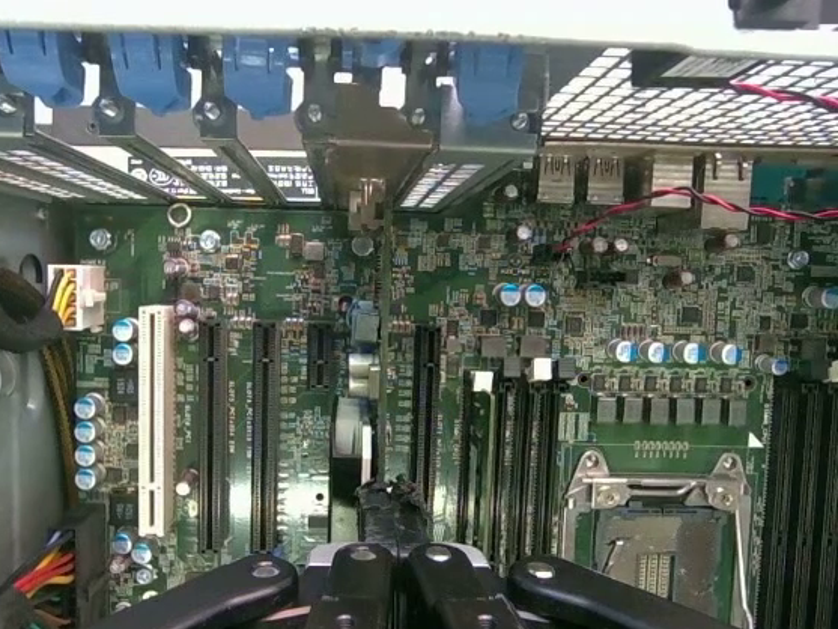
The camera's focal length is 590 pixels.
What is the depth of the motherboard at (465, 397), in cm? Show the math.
Actual size ≈ 27.3 cm
Endpoints: (78, 386), (773, 407)
Apparent size = √((773 - 78)² + (407 - 386)²) = 695 px
Distance from the camera = focal length × actual size / apparent size = 590 × 27.3 / 695 = 23.2 cm
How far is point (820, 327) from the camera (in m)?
0.23
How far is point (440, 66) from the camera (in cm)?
11.4
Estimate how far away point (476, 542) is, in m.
0.23
